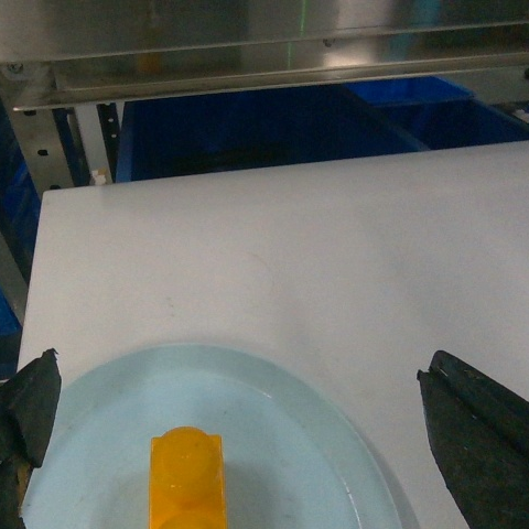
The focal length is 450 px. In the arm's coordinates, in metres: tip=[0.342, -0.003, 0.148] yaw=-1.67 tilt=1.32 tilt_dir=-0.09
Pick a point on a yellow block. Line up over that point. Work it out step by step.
Yellow block: at (184, 479)
Spot straight below the gripper: (235, 512)
Offset right in the picture ~ -0.019 m
Offset up in the picture ~ 0.008 m
Picture right, in the arm's axes = (cos(yaw), sin(yaw)) = (cos(-1.67), sin(-1.67)) = (-0.099, -0.995)
Picture up, in the arm's axes = (-sin(yaw), cos(yaw)) = (0.995, -0.099)
Move = offset right * picture right + offset up * picture up = -0.019 * (-0.099, -0.995) + 0.008 * (0.995, -0.099) = (0.010, 0.018) m
Target = tip + move = (0.342, -0.003) + (0.010, 0.018) = (0.352, 0.015) m
Distance to move = sqrt(0.010**2 + 0.018**2) = 0.021 m
Lined up before moving (within 0.02 m)? 0.021 >= 0.02, so no
